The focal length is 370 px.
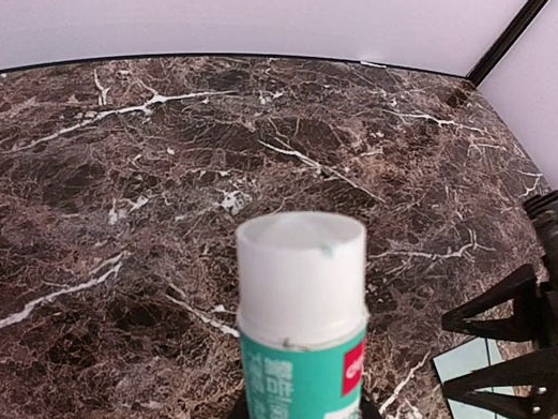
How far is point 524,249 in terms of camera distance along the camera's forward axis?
49.6cm

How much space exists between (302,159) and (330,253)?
0.385 metres

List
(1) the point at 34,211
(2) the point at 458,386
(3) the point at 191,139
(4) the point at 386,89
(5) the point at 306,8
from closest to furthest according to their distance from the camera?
(2) the point at 458,386 < (1) the point at 34,211 < (3) the point at 191,139 < (5) the point at 306,8 < (4) the point at 386,89

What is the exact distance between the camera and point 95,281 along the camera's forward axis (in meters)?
0.278

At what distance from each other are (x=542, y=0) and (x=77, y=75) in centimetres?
95.1

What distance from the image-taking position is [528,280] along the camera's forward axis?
8.40 inches

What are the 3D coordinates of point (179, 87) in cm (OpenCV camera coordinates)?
(-12.5, -15.2, 43.3)

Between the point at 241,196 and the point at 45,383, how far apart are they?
0.253 m

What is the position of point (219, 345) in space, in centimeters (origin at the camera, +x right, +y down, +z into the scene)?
(-5.0, 11.1, 28.5)

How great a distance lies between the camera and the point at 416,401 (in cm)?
30.6

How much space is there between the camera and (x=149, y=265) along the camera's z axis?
0.992ft

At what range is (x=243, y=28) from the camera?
50.4 cm

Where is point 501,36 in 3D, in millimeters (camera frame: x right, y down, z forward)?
(550, -432, 729)

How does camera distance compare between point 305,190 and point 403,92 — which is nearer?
point 305,190

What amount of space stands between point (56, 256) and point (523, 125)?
965mm

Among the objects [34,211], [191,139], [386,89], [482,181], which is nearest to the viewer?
[34,211]

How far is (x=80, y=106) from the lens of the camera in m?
0.367

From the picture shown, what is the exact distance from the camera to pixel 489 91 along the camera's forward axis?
2.712ft

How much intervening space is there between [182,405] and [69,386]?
90mm

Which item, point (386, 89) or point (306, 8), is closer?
point (306, 8)

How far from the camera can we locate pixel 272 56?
565 millimetres

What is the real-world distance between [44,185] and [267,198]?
228mm
